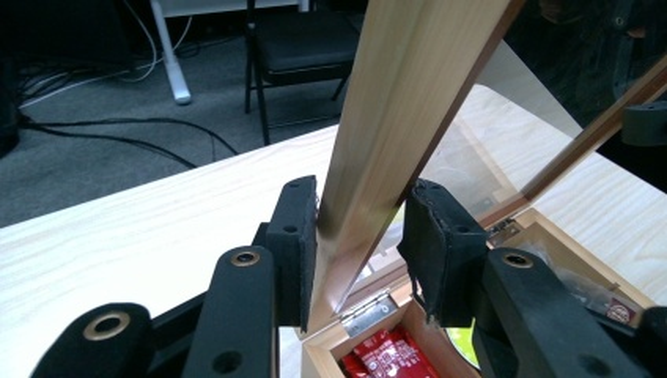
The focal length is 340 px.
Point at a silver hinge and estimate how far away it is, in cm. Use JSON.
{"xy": [368, 312], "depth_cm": 22.1}
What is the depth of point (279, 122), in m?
1.541
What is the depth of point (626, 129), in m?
0.196
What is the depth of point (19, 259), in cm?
30.7
